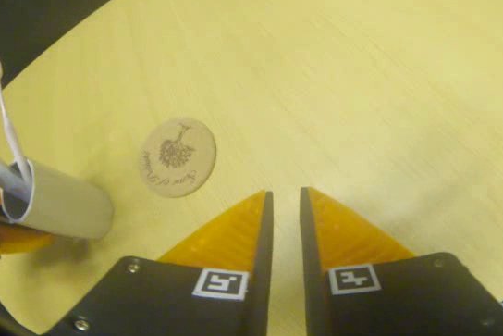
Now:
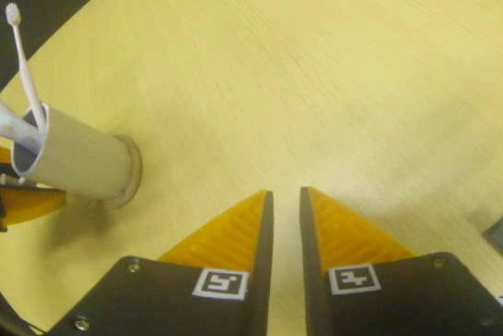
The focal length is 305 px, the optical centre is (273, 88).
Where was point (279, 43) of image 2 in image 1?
[360, 28]
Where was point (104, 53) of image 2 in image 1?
[157, 35]
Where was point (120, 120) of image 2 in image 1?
[191, 98]
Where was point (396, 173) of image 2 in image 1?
[480, 132]
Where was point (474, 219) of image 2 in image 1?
out of view
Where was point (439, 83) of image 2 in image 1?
[499, 63]
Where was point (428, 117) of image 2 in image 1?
[496, 88]
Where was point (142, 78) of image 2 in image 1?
[214, 57]
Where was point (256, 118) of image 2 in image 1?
[351, 91]
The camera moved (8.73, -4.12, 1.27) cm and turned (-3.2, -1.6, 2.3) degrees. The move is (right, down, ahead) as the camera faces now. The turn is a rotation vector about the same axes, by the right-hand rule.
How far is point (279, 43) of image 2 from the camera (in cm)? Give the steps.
Same point in image 1: (360, 28)
Lens distortion: too large to triangulate
Depth by eye ~ 27.3 cm
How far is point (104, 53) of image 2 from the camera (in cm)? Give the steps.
Same point in image 1: (157, 35)
Lens distortion: too large to triangulate
Depth by eye ~ 38.0 cm
